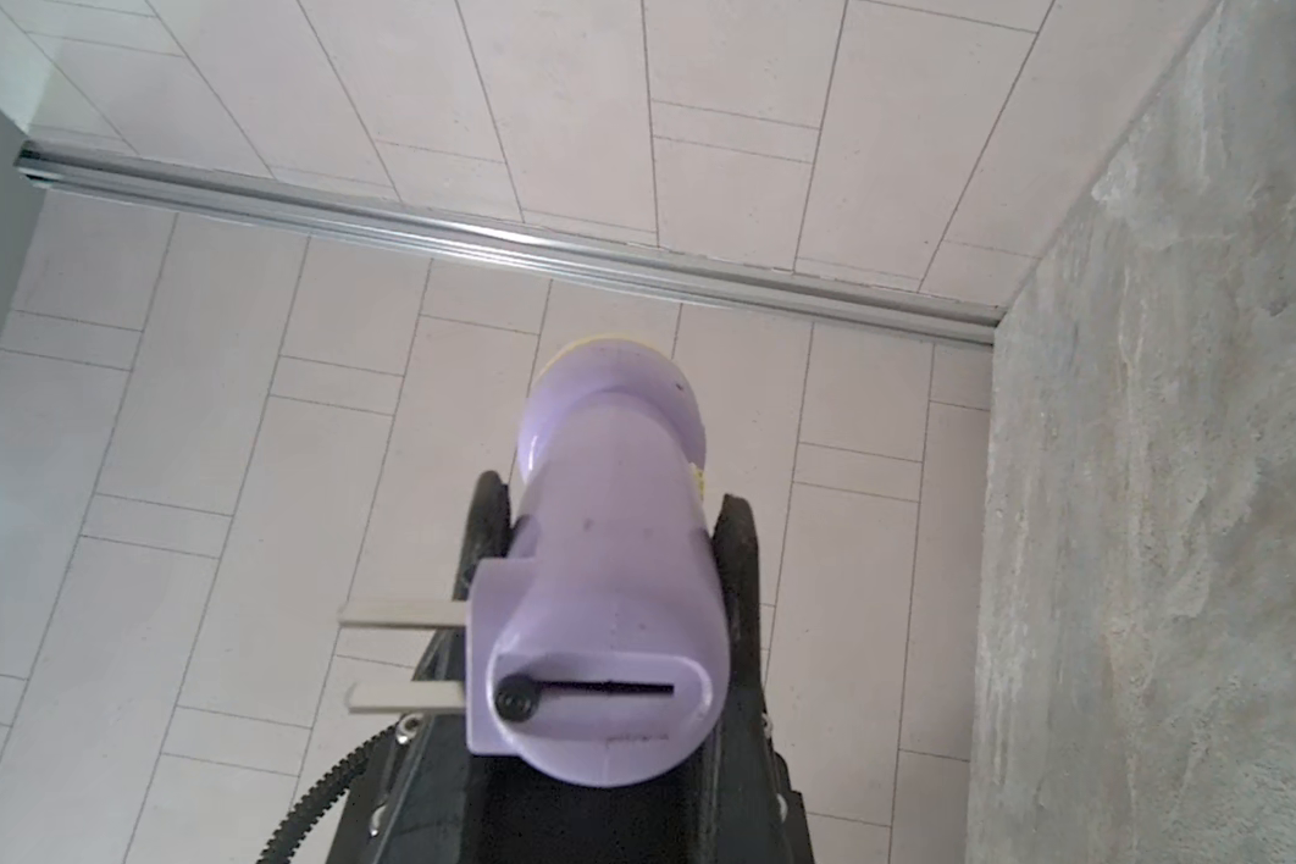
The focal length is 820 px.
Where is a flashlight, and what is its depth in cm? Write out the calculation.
Pixel: (616, 518)
Edge pixels: (485, 563), (715, 563)
Size in the image = 715 − 485 = 230 px
Actual size ≈ 3.6 cm
Distance = focal length × actual size ÷ size in the image = 820 × 3.6 ÷ 230 = 12.8 cm
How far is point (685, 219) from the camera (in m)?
0.761
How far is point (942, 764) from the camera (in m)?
0.719
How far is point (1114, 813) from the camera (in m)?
0.426
